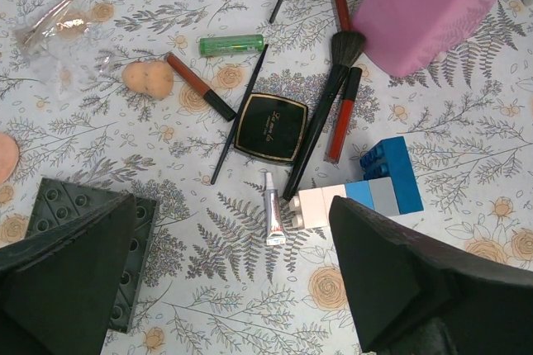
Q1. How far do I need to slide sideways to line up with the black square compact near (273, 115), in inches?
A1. Right: 1.6 in

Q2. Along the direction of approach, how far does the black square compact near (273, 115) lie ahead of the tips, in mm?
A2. 181 mm

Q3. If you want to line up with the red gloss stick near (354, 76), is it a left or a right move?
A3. Right

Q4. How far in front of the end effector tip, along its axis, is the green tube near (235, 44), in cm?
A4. 25.7 cm

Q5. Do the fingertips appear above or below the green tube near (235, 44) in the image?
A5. Below

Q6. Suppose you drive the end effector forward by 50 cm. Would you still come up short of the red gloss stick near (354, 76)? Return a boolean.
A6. False

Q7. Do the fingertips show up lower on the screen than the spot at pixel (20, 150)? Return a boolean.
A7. True

